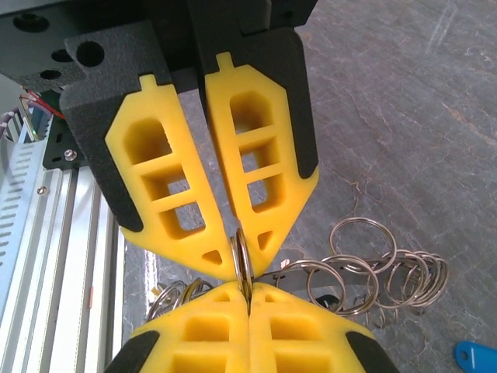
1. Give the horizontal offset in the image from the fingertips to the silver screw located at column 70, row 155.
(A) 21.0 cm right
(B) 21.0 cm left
(B) 21.0 cm left
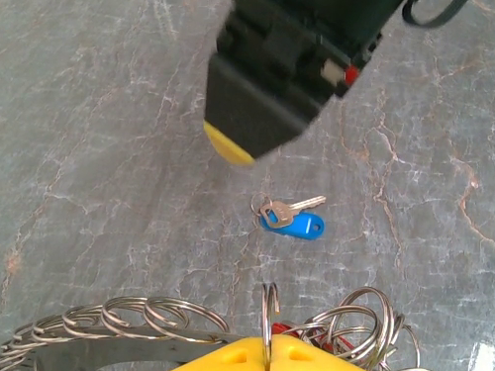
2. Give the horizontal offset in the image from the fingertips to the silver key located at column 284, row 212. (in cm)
1.3 cm right
